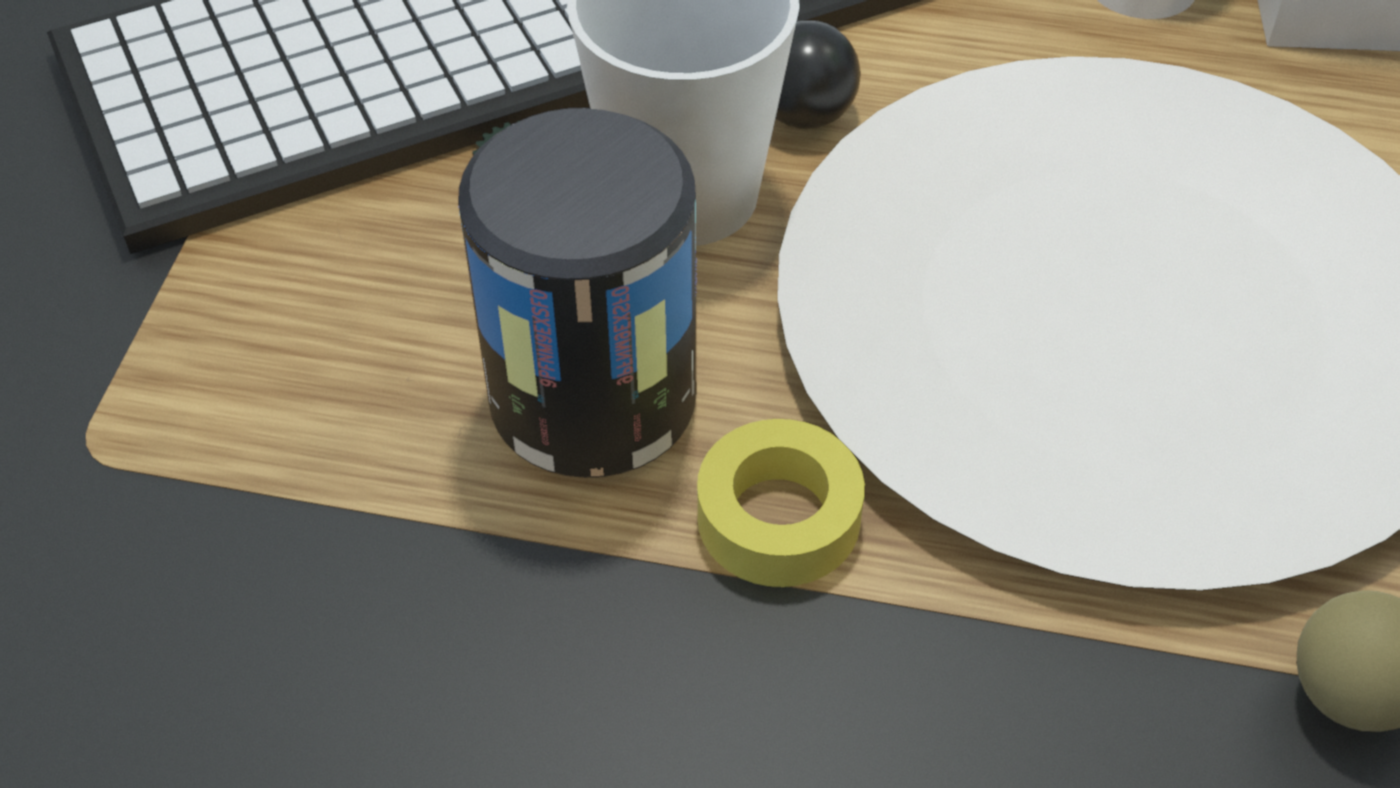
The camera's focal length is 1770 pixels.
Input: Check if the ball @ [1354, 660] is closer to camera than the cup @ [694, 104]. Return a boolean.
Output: True
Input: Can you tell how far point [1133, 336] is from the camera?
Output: Around 0.649 meters
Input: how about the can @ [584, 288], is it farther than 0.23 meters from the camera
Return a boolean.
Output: True
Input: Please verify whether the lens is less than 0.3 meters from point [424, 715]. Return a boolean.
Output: False
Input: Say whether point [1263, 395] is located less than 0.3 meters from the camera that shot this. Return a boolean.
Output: False
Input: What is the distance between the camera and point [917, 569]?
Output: Around 0.591 meters
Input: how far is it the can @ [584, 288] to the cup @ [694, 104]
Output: Around 0.109 meters
